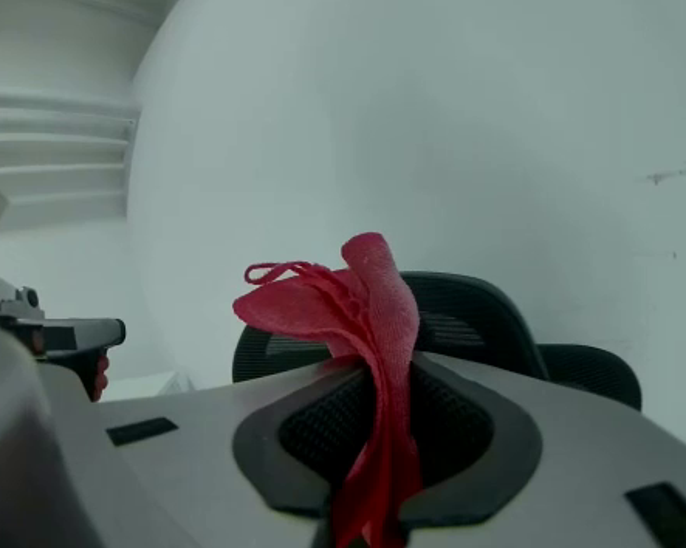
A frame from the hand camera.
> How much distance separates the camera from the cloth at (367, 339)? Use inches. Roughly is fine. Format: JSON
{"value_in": 4}
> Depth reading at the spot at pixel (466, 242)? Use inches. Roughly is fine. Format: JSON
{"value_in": 10}
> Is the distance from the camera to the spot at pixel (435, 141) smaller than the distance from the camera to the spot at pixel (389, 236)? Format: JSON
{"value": true}
